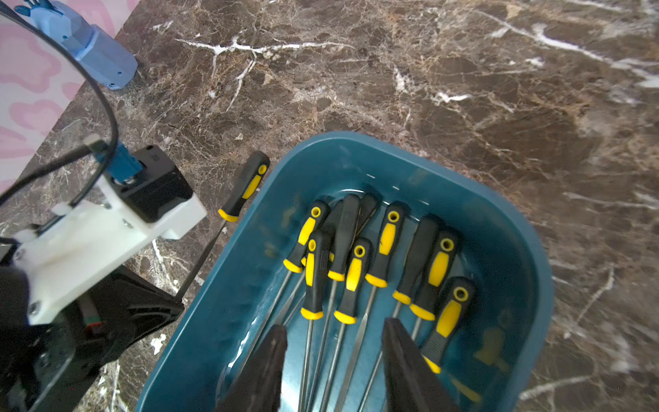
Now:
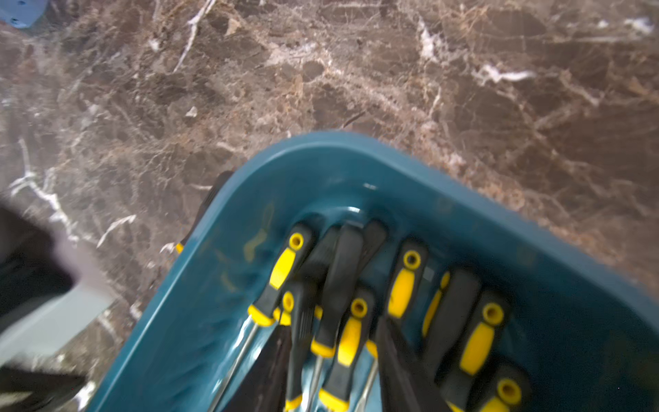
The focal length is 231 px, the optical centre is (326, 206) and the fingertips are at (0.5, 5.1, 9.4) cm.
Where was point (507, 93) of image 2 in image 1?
[454, 109]
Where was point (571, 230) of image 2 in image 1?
[502, 193]
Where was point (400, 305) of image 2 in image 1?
[387, 246]
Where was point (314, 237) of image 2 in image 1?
[328, 208]
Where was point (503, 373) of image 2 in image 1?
[456, 284]
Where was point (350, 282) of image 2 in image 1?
[352, 230]
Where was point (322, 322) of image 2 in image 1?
[334, 261]
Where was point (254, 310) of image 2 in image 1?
[287, 262]
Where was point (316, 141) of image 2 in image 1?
[330, 137]
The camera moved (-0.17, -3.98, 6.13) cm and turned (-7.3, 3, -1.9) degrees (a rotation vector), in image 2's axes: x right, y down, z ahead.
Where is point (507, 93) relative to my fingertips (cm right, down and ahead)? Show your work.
In image 1: (454, 109)
Lens distortion: small
Without the rotation = (454, 109) rotated by (7.3, -3, 1.9) degrees = (450, 80)
Disparity in x = 450 - 507 = -57 px
Pixels from centre = 450 - 326 = 124 px
Depth = (focal length × move right - pixels from centre × move ahead) / disparity = (231 × (-0.17) - 124 × 6.13) / (-57) = (-39.27 - 760.12) / (-57) = -799.39 / (-57) = 14.0 cm
Right of the camera ≈ 11.0 cm
Down from the camera ≈ -6.4 cm
Offset = (right, down, depth) - fingertips = (11.0, -6.4, 14.0) - (0.5, 5.1, 9.4) = (10.5, -11.5, 4.6) cm
Between the fingers? no
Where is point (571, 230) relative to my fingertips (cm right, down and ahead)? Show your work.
In image 1: (502, 193)
Lens distortion: small
Without the rotation = (502, 193) rotated by (7.3, -3, 1.9) degrees = (487, 170)
Disparity in x = 487 - 571 = -84 px
Pixels from centre = 487 - 326 = 161 px
Depth = (focal length × move right - pixels from centre × move ahead) / disparity = (231 × (-0.17) - 161 × 6.13) / (-84) = (-39.27 - 986.93) / (-84) = -1026.2 / (-84) = 12.2 cm
Right of the camera = (x - centre x) × depth / focal length = (571 - 326) × 12.2 / 231 = 12.9 cm
Down from the camera = (y - centre y) × depth / focal length = (230 - 206) × 12.2 / 231 = 1.3 cm
Offset = (right, down, depth) - fingertips = (12.9, 1.3, 12.2) - (0.5, 5.1, 9.4) = (12.4, -3.8, 2.8) cm
Between the fingers? no
